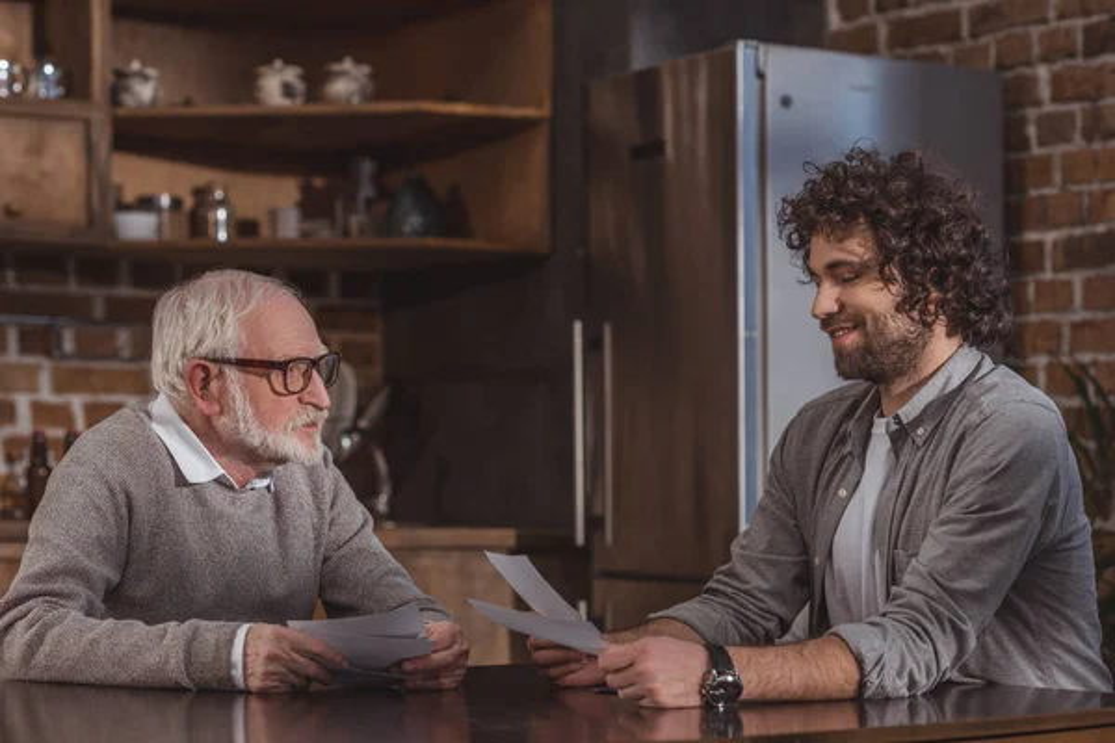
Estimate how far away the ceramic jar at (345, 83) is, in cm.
457.4
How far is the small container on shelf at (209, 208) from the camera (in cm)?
462.5
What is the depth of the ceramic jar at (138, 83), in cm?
451.6
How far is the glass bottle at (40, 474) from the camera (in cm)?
436.7
